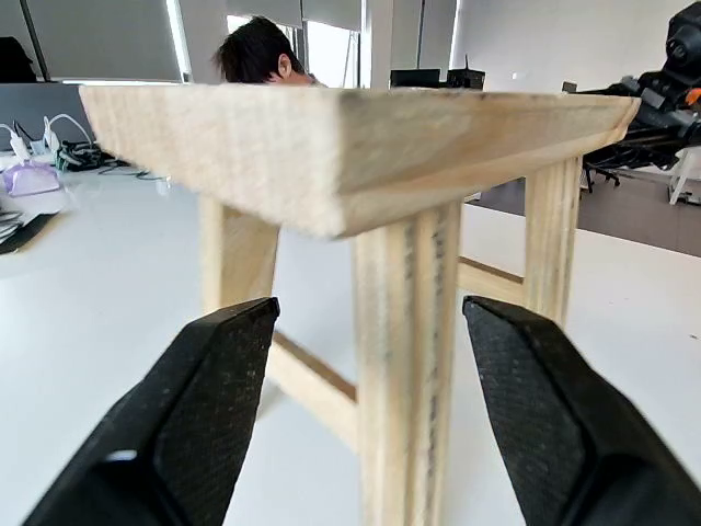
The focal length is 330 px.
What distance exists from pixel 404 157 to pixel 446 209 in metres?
0.025

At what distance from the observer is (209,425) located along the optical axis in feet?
0.205

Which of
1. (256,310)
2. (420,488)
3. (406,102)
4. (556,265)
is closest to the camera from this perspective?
(406,102)

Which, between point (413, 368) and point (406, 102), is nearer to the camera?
point (406, 102)

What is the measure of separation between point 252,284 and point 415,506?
0.138 meters

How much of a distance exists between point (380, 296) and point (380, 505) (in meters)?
0.090

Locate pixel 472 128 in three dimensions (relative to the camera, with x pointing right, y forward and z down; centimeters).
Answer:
(2.7, 8.0, -3.7)

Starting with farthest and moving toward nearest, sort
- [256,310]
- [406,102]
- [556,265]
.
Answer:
[556,265] > [256,310] > [406,102]

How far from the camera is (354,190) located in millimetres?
61

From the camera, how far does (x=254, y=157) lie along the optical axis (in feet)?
0.234

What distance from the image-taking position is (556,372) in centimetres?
6.0

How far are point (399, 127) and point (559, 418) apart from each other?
2.32 inches

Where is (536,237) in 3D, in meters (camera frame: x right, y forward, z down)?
(0.109, 0.205, -0.029)

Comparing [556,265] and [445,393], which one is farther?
[556,265]

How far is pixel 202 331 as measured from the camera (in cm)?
7.1

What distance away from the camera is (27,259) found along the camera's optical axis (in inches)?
19.34

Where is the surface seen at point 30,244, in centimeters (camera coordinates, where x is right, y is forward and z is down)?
(-53.0, 53.0, -6.3)

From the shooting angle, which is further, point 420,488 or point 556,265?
point 556,265

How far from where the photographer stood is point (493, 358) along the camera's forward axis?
3.22 inches

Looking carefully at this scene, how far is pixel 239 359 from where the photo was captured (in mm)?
77

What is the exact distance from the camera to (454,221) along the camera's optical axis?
3.49 inches

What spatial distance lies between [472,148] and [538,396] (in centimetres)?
5.9

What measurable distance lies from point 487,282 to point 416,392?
0.181m
